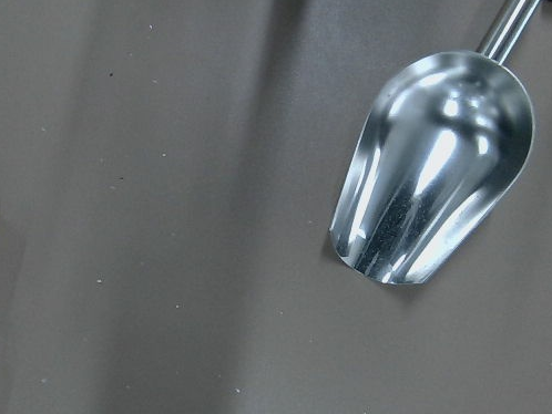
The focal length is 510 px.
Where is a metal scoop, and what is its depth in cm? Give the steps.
Position in the image: (433, 187)
Opposite edges: (396, 74), (520, 173)
Size in pixels = sqrt((520 - 396)**2 + (173 - 74)**2) = 159 px
Real size ~ 9.7 cm
Distance = focal length * real size / size in pixels = 510 * 9.7 / 159 = 31.1 cm
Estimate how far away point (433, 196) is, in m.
0.319
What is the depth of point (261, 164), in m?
0.351
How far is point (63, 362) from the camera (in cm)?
34.4
